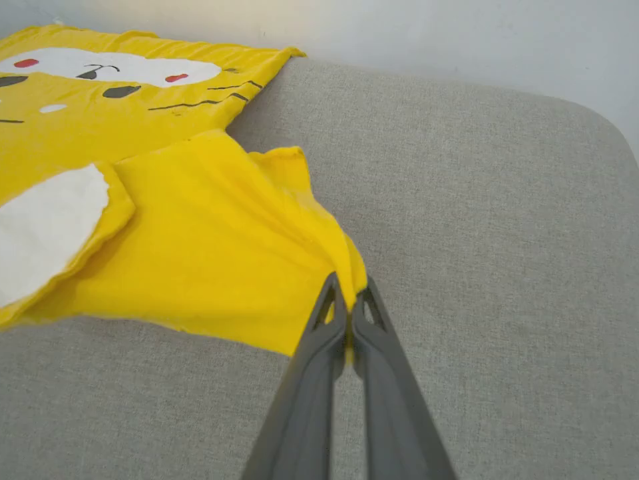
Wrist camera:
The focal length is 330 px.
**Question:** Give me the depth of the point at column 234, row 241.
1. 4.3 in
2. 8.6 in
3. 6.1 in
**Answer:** 3

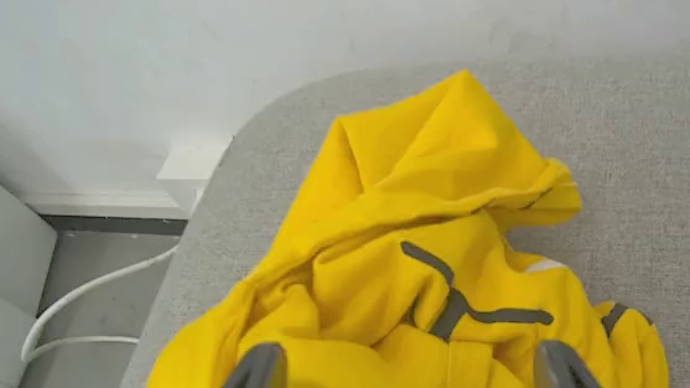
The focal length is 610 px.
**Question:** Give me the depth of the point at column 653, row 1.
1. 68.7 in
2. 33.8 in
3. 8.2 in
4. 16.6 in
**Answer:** 4

